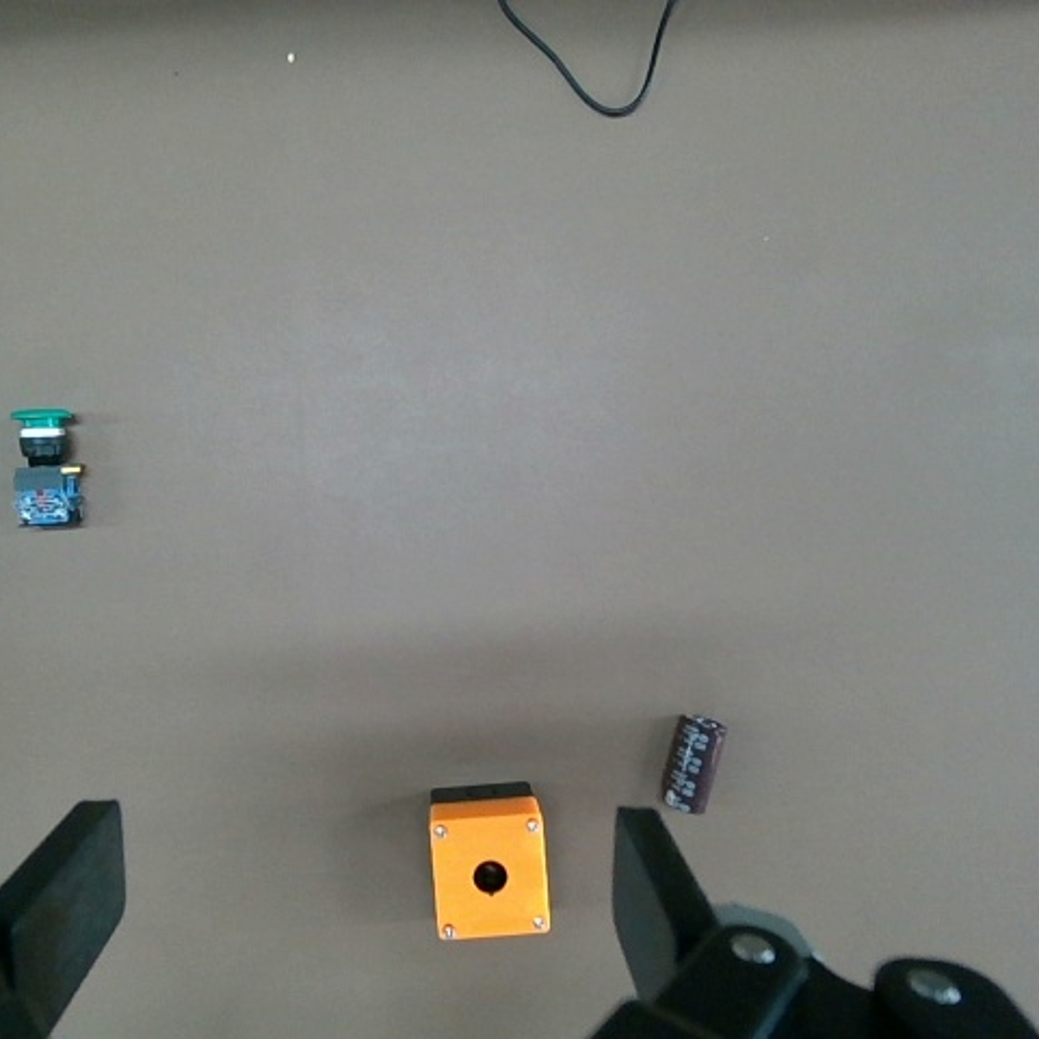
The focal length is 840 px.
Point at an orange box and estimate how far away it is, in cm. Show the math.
Location: (485, 834)
Edge pixels: (483, 787), (494, 936)
Apparent size = sqrt((494 - 483)^2 + (936 - 787)^2) = 149 px
Actual size: about 9.3 cm
Distance from the camera = focal length * actual size / apparent size = 840 * 9.3 / 149 = 52.4 cm
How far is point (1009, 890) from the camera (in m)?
0.60
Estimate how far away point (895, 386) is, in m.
0.58
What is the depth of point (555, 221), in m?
0.58
